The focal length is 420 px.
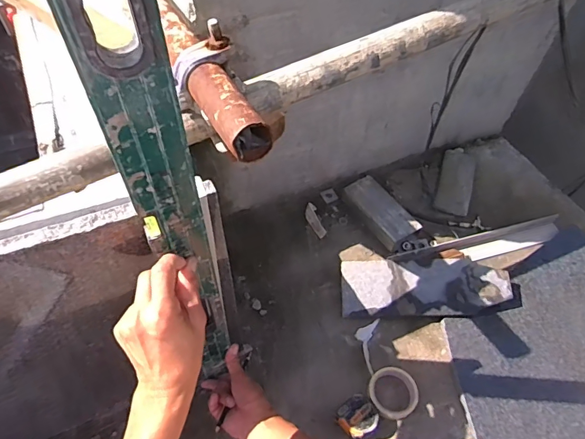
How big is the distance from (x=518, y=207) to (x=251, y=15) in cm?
88.7

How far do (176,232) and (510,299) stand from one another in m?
0.79

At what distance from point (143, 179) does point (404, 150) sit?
929 millimetres

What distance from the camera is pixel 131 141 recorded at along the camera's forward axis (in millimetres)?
326

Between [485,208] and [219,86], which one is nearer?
[219,86]

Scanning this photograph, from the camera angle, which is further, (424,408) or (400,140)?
(400,140)

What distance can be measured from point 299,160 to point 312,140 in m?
0.06

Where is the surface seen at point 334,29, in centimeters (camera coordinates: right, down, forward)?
(7.6, -34.1, 76.7)

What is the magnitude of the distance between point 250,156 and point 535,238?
0.92 meters

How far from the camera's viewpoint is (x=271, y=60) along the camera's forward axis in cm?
76.1

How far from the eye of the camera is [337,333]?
0.89 metres

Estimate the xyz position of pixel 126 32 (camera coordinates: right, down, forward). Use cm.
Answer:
(-30.1, -33.7, 78.8)

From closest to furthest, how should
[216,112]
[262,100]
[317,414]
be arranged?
1. [216,112]
2. [262,100]
3. [317,414]

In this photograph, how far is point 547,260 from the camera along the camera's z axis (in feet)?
3.33

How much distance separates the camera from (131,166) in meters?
0.34

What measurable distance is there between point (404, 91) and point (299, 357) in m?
0.65

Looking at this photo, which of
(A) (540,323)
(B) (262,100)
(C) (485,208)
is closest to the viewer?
(B) (262,100)

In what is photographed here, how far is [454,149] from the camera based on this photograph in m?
1.26

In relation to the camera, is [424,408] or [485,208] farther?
[485,208]

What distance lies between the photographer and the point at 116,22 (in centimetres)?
79.0

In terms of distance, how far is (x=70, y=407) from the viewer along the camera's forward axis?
0.69 metres

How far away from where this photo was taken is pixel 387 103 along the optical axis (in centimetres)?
99.6

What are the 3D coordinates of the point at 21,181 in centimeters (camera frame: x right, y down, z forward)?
(-30.9, -4.3, 49.3)
